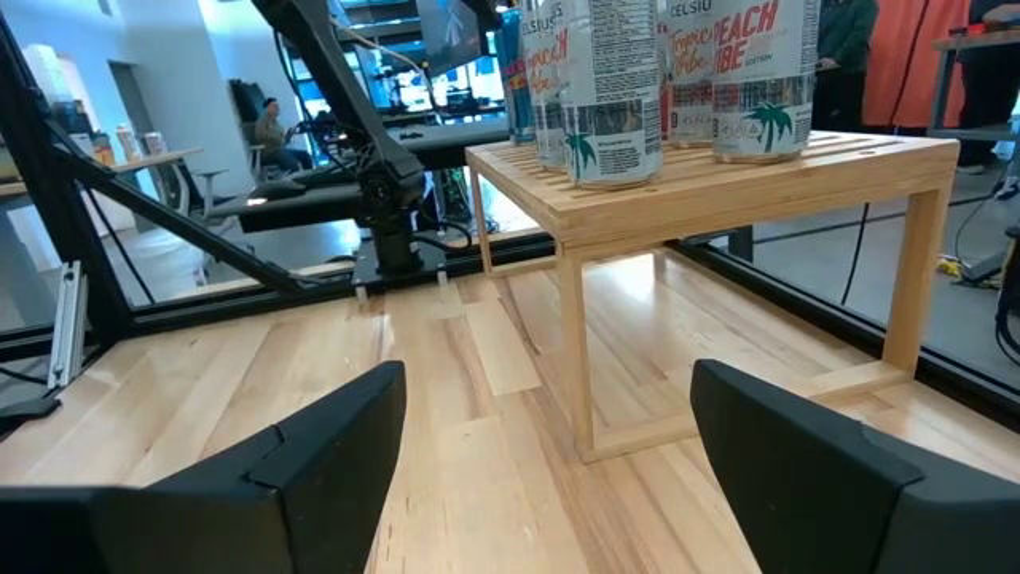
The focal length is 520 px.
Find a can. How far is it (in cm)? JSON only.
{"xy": [767, 29], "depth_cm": 28.4}
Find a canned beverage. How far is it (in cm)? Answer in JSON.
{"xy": [689, 23], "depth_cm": 36.7}
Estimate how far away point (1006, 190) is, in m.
3.20
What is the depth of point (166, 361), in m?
0.57
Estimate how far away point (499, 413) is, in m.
0.40
